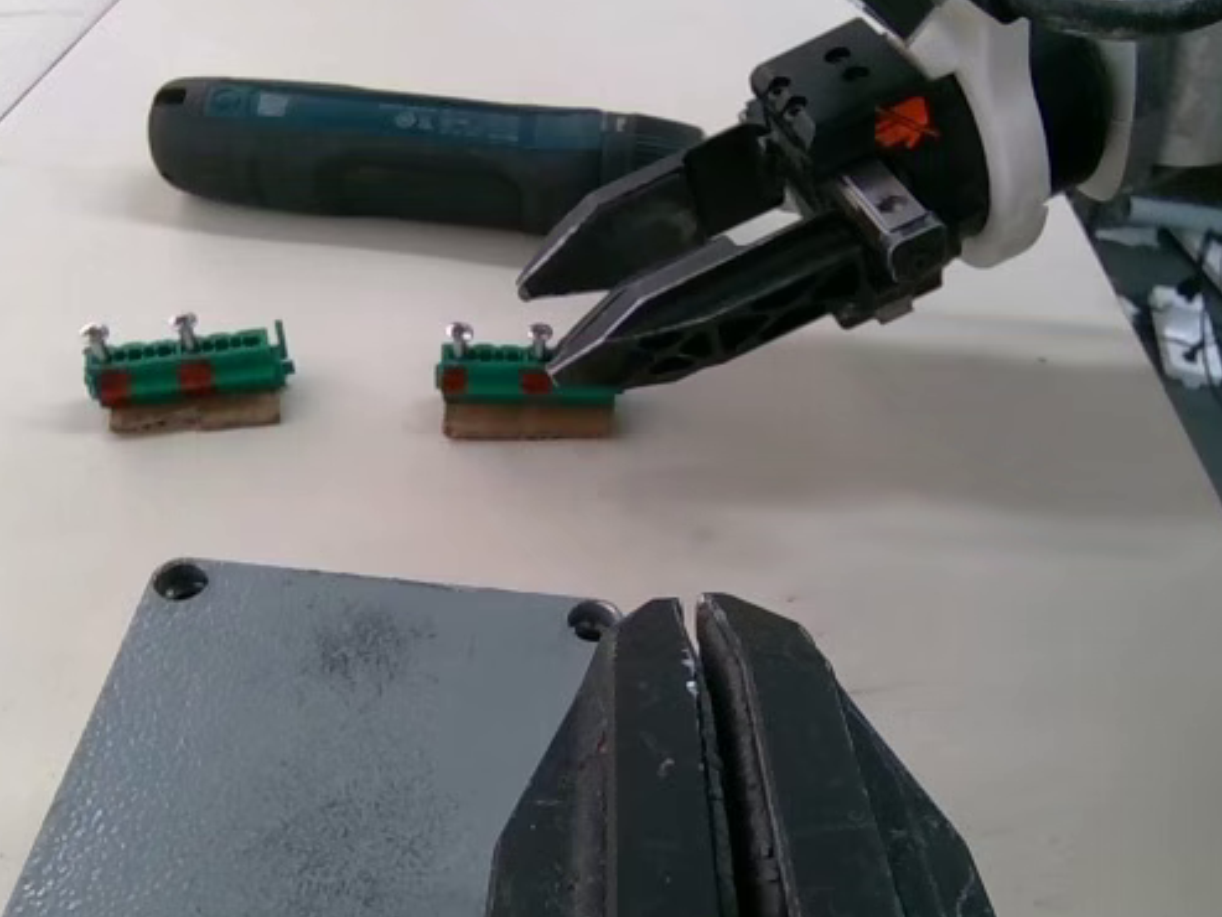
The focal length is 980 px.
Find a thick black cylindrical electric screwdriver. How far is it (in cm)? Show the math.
Location: (281, 144)
Opposite edges: (416, 220), (427, 96)
Size in the image = sqrt((427 - 416)**2 + (220 - 96)**2) = 124 px
Real size ~ 3.7 cm
Depth = focal length * real size / size in the image = 980 * 3.7 / 124 = 29.2 cm
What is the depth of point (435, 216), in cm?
31.4
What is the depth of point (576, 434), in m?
0.257
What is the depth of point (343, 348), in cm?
27.3
